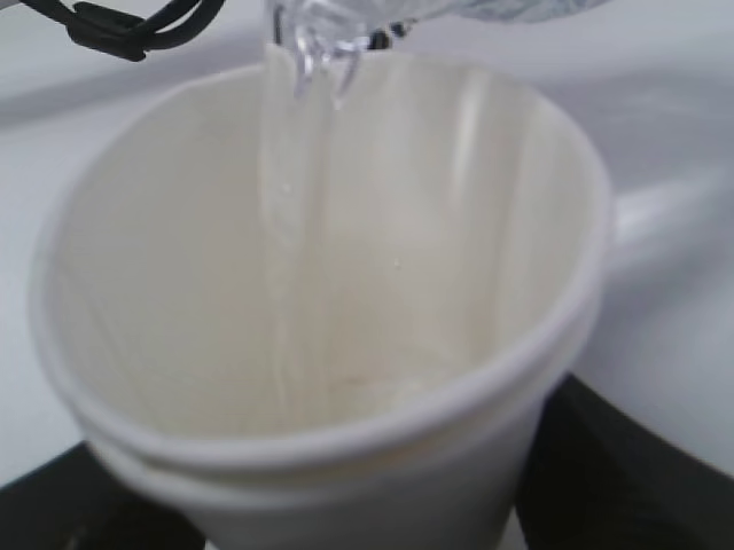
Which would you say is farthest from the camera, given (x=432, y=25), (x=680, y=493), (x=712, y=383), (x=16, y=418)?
(x=432, y=25)

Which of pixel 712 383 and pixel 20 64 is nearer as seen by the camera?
pixel 712 383

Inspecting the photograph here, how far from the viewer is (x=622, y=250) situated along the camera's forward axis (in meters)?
0.182

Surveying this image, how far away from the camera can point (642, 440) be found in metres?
0.073

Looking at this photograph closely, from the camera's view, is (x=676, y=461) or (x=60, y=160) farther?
(x=60, y=160)

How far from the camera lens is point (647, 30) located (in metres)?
0.307

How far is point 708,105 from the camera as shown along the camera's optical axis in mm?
238

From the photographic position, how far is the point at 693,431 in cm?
13.3

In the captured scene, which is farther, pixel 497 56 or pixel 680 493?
pixel 497 56

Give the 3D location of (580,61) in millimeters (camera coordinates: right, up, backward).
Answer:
(109, 100, -293)

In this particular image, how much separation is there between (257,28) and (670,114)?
0.948 ft

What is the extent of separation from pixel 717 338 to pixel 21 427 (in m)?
0.199

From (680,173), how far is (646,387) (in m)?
0.100

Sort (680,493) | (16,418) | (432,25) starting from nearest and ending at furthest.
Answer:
1. (680,493)
2. (16,418)
3. (432,25)

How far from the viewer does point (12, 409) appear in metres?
0.174

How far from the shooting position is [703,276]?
168 mm

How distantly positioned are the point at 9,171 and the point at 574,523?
319mm

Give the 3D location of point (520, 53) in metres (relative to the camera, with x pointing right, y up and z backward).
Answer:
(0.084, 0.112, -0.315)

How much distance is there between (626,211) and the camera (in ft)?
0.647

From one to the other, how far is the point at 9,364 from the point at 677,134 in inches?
10.22

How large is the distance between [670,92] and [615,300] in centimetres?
13.6

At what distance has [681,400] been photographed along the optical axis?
0.459 feet

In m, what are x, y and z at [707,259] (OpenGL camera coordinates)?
(0.103, -0.002, -0.174)
